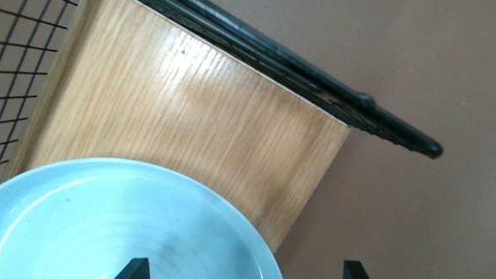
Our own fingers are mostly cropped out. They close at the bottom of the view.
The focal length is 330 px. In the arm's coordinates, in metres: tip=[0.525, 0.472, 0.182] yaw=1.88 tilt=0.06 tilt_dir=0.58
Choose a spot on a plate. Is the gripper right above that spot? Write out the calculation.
Plate: pixel (75, 219)
Where the gripper would land: (250, 253)
Gap right in the image ≈ -0.093 m
Gap up in the image ≈ 0.020 m
Image right, in the arm's axes = (cos(yaw), sin(yaw)) = (cos(1.88), sin(1.88)) = (-0.304, 0.953)
Image up, in the arm's axes = (-sin(yaw), cos(yaw)) = (-0.953, -0.304)
Move = gap right × image right + gap up × image up = -0.093 × (-0.304, 0.953) + 0.020 × (-0.953, -0.304) = (0.009, -0.095) m
New position = tip + move = (0.525, 0.472) + (0.009, -0.095) = (0.534, 0.377) m
Distance to move = √(0.009² + (-0.095)²) = 0.095 m
Lined up (within 0.02 m)? 0.095 ≥ 0.02, so no
